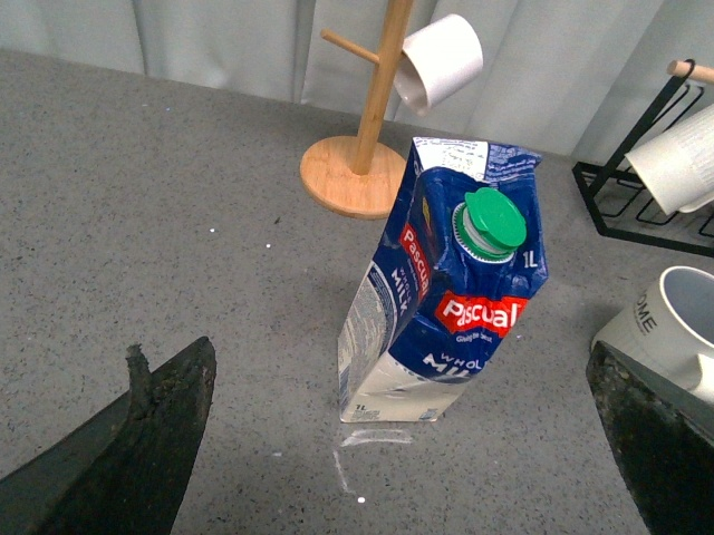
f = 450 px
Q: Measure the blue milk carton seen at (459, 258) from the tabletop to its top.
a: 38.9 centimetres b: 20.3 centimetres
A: b: 20.3 centimetres
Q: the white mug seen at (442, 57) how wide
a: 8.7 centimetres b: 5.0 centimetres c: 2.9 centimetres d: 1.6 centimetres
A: a: 8.7 centimetres
